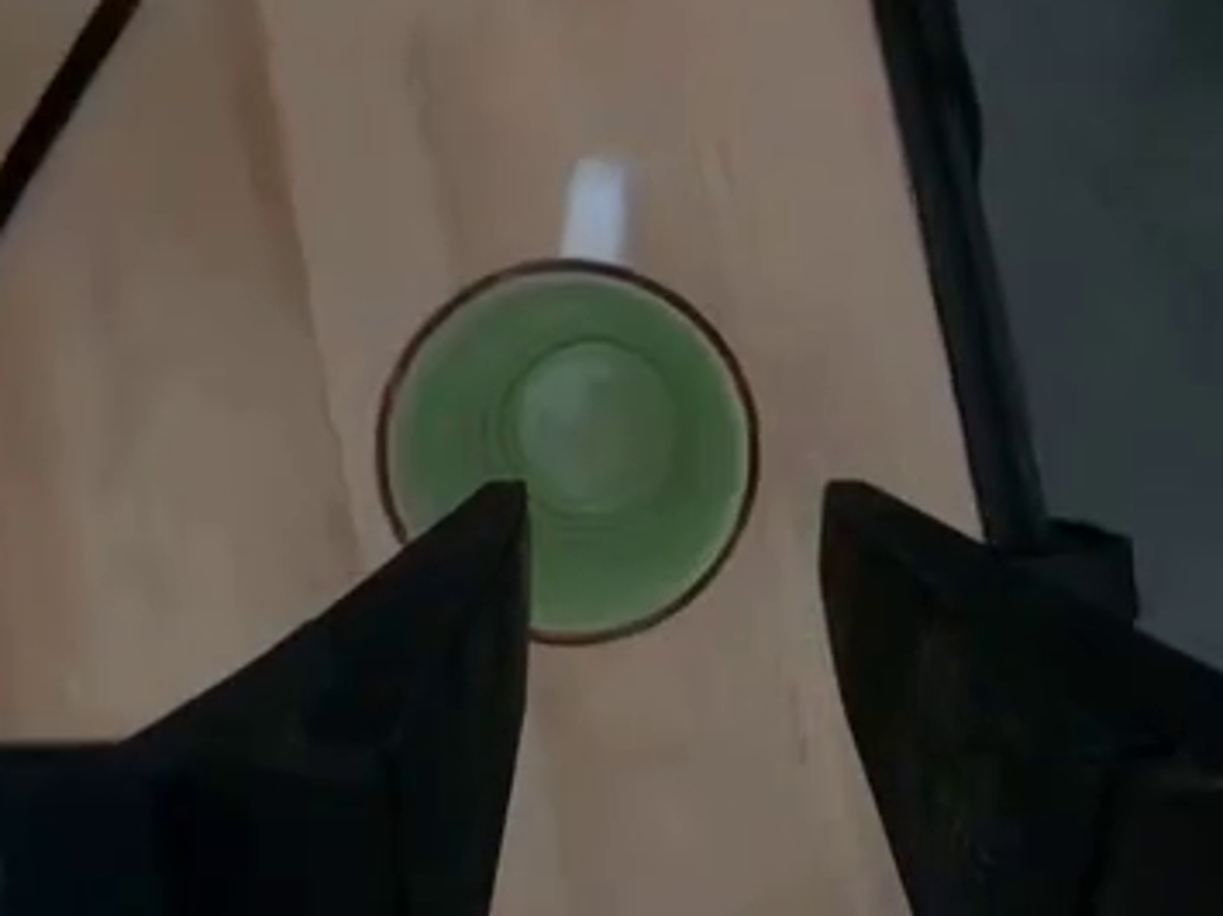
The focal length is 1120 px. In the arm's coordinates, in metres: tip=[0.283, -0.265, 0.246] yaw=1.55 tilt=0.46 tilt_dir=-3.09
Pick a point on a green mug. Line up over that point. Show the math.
Green mug: pixel (566, 449)
Spot straight below the gripper: (658, 502)
Offset right in the image ≈ -0.022 m
Offset up in the image ≈ 0.013 m
Image right, in the arm's axes = (cos(yaw), sin(yaw)) = (cos(1.55), sin(1.55)) = (0.021, 1.000)
Image up, in the arm's axes = (-sin(yaw), cos(yaw)) = (-1.000, 0.021)
Move = offset right × image right + offset up × image up = -0.022 × (0.021, 1.000) + 0.013 × (-1.000, 0.021) = (-0.013, -0.022) m
New position = tip + move = (0.283, -0.265) + (-0.013, -0.022) = (0.270, -0.287) m
Length of the move = √((-0.013)² + (-0.022)²) = 0.026 m
Lined up already (within 0.02 m)? 0.026 ≥ 0.02, so no
